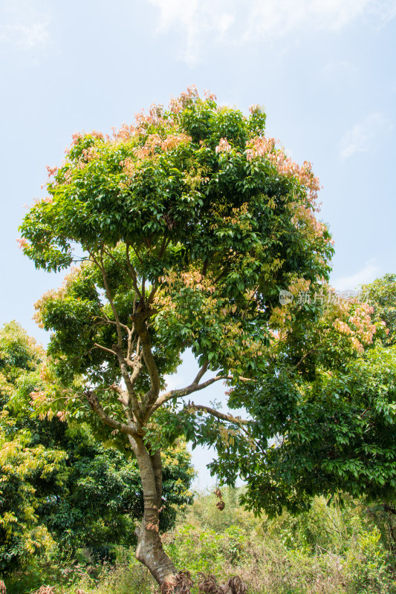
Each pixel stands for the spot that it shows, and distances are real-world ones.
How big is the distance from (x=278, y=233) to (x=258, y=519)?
54.4 feet

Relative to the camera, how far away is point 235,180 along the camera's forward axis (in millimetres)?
6688

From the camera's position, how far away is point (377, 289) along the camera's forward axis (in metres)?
12.0

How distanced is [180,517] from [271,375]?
24.4 m

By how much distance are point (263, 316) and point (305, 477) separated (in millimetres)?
2863

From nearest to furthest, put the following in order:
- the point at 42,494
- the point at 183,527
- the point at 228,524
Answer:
the point at 183,527 → the point at 42,494 → the point at 228,524

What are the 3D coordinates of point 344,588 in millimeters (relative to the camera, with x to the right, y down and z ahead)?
(2712, 5403, 7535)

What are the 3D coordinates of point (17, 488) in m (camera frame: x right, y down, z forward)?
(-4.52, 4.79, 10.17)

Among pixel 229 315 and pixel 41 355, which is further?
pixel 41 355

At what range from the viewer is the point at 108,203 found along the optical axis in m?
6.19

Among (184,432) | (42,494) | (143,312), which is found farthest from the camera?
(42,494)

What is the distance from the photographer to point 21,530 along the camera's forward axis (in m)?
10.1

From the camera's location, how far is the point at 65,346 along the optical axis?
30.4 ft

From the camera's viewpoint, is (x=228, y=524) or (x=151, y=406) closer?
(x=151, y=406)

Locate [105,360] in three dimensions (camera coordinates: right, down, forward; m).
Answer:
(-2.32, 1.59, 10.16)

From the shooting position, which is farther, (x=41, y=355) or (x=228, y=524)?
(x=228, y=524)

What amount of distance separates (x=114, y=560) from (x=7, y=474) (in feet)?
27.7

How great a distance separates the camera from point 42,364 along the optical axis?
9680 mm

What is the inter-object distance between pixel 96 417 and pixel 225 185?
18.5 ft

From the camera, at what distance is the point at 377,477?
19.3ft

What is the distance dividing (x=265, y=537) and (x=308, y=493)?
9.44 meters

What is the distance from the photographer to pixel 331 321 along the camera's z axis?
23.8ft

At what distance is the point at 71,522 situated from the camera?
1261 cm
